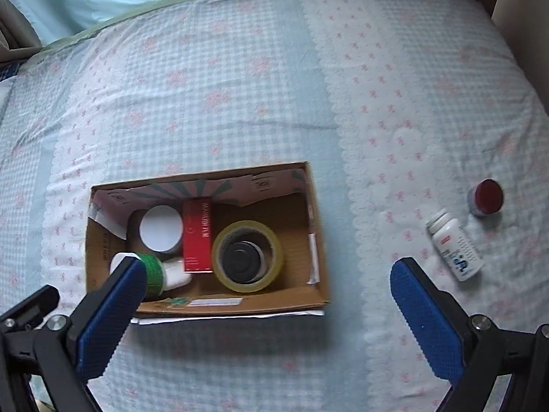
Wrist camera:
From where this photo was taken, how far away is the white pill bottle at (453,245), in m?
roughly 0.326 metres
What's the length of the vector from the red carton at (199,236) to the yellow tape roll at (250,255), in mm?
roughly 79 millimetres
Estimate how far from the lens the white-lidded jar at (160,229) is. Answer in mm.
roughly 388 millimetres
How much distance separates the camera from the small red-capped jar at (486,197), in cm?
roughly 33.9 centimetres
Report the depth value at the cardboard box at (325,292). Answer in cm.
roughly 28.5 centimetres
